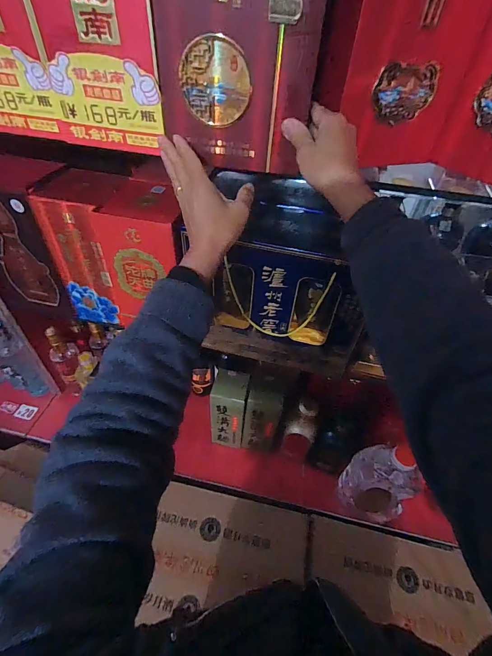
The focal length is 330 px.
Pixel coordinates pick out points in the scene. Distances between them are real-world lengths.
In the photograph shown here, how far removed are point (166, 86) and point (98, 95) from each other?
87 mm

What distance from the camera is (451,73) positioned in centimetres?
38.4

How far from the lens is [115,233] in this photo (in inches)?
20.09

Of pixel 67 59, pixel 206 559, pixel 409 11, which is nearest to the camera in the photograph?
pixel 409 11

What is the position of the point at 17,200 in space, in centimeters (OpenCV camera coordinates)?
(-38.1, -21.3, 54.2)

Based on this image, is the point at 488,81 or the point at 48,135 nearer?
the point at 488,81

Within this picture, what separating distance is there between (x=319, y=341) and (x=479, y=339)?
35.5 cm

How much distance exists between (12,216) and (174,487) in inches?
26.63

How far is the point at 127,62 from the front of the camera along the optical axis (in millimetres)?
358

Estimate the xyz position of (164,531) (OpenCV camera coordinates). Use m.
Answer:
(-0.186, 0.467, 0.747)

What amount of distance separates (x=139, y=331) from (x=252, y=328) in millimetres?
320

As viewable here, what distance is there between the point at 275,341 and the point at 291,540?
0.49 metres

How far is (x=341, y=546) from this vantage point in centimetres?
77.7

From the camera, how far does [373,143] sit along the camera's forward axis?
406mm

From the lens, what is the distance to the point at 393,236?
28.4 centimetres

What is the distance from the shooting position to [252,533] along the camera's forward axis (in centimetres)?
77.2

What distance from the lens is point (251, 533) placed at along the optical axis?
772 millimetres

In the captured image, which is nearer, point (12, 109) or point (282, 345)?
point (12, 109)

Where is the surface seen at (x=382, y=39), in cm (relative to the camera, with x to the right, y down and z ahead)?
(14.2, -30.1, 33.9)

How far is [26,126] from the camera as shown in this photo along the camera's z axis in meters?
0.43

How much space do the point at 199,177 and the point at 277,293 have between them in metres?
0.24

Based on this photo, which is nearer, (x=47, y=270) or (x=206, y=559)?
(x=47, y=270)

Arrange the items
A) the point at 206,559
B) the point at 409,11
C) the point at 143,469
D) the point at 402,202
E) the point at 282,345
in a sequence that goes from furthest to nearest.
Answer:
1. the point at 206,559
2. the point at 282,345
3. the point at 409,11
4. the point at 402,202
5. the point at 143,469
